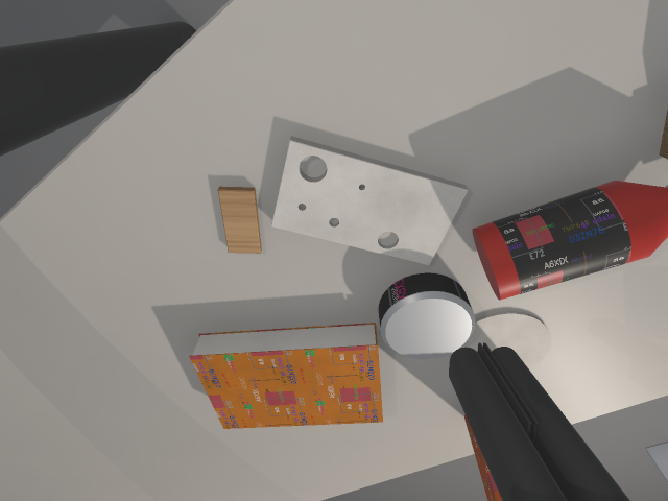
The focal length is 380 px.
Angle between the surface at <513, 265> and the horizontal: 26 degrees
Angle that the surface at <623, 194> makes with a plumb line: 16 degrees
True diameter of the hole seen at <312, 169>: 0.8 inches
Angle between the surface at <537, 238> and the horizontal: 52 degrees
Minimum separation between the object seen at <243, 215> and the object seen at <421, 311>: 4.7 inches
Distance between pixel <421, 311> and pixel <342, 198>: 4.7 inches
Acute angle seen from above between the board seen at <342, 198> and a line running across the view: 16 degrees
